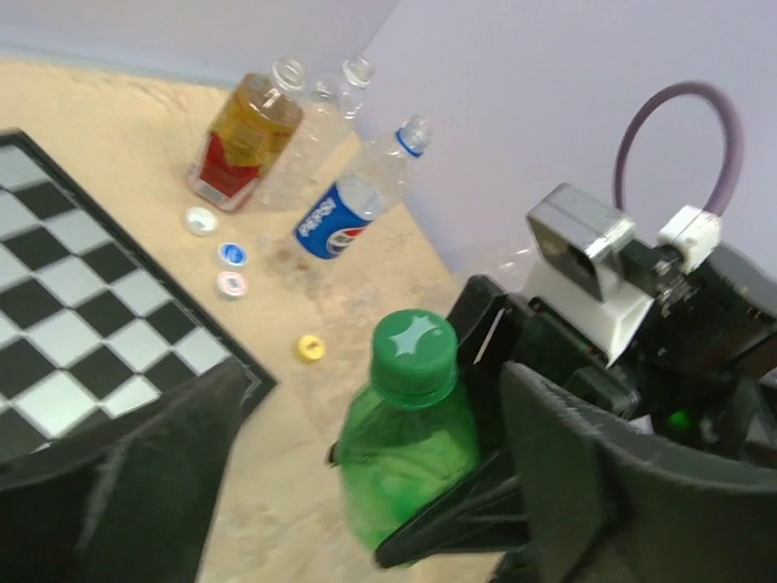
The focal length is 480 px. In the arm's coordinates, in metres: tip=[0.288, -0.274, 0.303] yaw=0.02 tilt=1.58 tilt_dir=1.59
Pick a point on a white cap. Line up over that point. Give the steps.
White cap: pixel (231, 284)
Going straight down, the gripper lands at: (136, 559)
Offset right in the image ≈ 0.004 m
Offset up in the image ≈ 0.248 m
Image right, in the arm's axes = (cos(yaw), sin(yaw)) = (cos(0.02), sin(0.02)) = (1.000, 0.020)
Image up, in the arm's axes = (-sin(yaw), cos(yaw)) = (-0.020, 1.000)
Move = offset right × image right + offset up × image up = 0.004 × (1.000, 0.020) + 0.248 × (-0.020, 1.000) = (-0.001, 0.248) m
Goal = tip + move = (0.288, -0.274) + (-0.001, 0.248) = (0.287, -0.026) m
Length of the move = √((-0.001)² + 0.248²) = 0.248 m
Already lined up (within 0.02 m)? 0.248 ≥ 0.02, so no
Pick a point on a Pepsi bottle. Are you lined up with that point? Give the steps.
Pepsi bottle: pixel (370, 185)
Going straight down, the gripper lands at: (136, 559)
Offset right in the image ≈ 0.068 m
Offset up in the image ≈ 0.292 m
Image right, in the arm's axes = (cos(yaw), sin(yaw)) = (cos(0.02), sin(0.02)) = (1.000, 0.020)
Image up, in the arm's axes = (-sin(yaw), cos(yaw)) = (-0.020, 1.000)
Move = offset right × image right + offset up × image up = 0.068 × (1.000, 0.020) + 0.292 × (-0.020, 1.000) = (0.062, 0.293) m
Goal = tip + move = (0.288, -0.274) + (0.062, 0.293) = (0.350, 0.019) m
Length of the move = √(0.062² + 0.293²) = 0.299 m
Lined up (within 0.02 m)? 0.299 ≥ 0.02, so no
